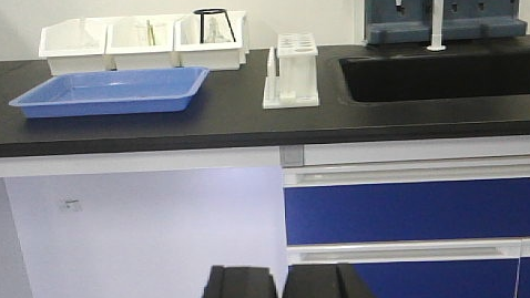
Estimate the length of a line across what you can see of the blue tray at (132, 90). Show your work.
Physical size: about 33.3 cm
Opposite edges: (19, 96), (198, 88)
Apparent size = sqrt((198 - 19)^2 + (96 - 88)^2) = 179 px
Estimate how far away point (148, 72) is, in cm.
117.9
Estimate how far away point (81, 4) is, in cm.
152.8
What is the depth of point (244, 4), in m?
1.509
